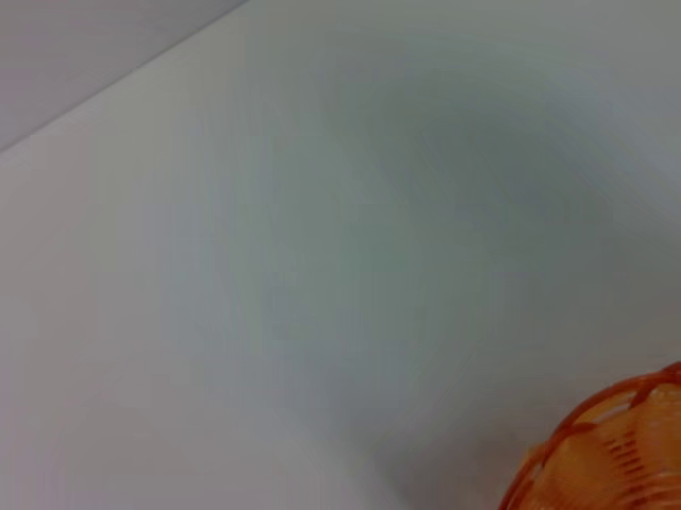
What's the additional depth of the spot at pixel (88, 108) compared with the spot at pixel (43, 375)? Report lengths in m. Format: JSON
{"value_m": 0.050}
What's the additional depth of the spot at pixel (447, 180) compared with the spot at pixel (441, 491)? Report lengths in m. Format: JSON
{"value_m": 0.051}
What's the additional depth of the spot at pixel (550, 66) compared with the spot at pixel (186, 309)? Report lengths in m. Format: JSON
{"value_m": 0.051}
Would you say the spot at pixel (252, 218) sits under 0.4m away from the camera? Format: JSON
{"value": true}
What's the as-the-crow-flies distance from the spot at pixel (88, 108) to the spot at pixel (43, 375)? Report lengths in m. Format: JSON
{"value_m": 0.117}
